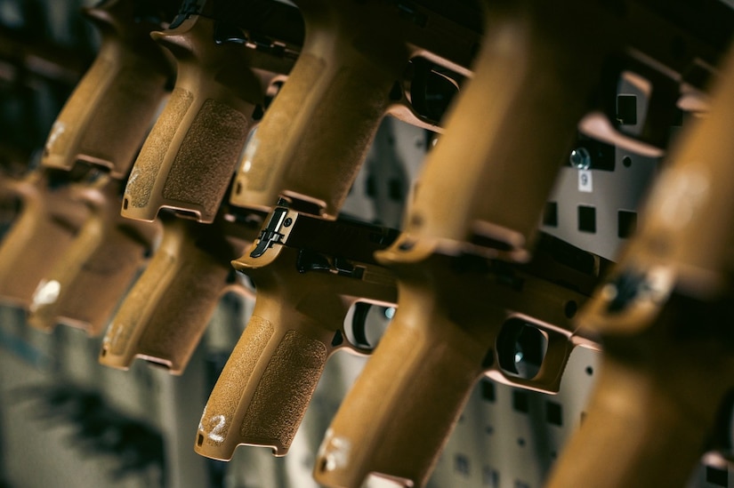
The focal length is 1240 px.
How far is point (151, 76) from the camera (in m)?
0.686
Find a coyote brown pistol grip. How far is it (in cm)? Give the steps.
Pixel: (291, 330)
Edge pixels: (225, 460), (344, 225)
Size in pixels = √((344 − 225)² + (460 − 225)²) = 263 px
True size ≈ 12.1 cm
Distance = focal length × true size / size in pixels = 1240 × 12.1 / 263 = 57.0 cm
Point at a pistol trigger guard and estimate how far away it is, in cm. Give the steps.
Pixel: (359, 329)
Edge pixels: (359, 301), (359, 352)
Size in pixels = 352 − 301 = 51 px
True size ≈ 2.5 cm
Distance = focal length × true size / size in pixels = 1240 × 2.5 / 51 = 60.8 cm
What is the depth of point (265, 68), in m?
0.596
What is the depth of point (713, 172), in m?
0.386
